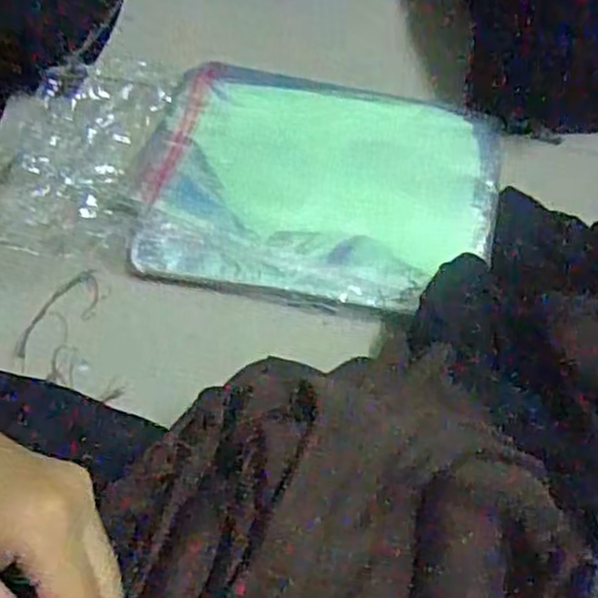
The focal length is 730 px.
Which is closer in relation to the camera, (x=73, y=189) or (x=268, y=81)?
(x=73, y=189)

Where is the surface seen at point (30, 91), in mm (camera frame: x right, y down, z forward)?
(-218, -169, 601)

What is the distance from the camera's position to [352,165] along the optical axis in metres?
0.60

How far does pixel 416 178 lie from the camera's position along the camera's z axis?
23.58 inches

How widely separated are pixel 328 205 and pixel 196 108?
14.6cm

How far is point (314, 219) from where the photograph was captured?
0.58 meters

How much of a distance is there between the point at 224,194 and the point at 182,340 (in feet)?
0.39

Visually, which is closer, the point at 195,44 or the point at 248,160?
the point at 248,160

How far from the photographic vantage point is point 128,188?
0.57 m

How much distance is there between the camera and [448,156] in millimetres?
606

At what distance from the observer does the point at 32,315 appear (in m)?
0.56

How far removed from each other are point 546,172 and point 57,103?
41.3 cm

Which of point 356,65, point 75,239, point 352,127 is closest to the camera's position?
point 75,239

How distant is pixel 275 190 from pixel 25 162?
0.668 feet

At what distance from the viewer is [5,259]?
0.56 m

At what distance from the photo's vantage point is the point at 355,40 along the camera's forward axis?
77.1 cm

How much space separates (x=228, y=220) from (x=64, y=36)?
20.8cm

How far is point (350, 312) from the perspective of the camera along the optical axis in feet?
1.82

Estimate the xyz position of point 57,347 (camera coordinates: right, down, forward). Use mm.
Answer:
(-183, 37, 555)

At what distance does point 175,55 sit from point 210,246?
1.089 feet

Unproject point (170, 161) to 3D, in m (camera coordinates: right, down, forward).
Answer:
(-0.104, -0.111, 0.598)

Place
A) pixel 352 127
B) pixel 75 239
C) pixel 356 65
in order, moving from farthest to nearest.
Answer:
pixel 356 65
pixel 352 127
pixel 75 239
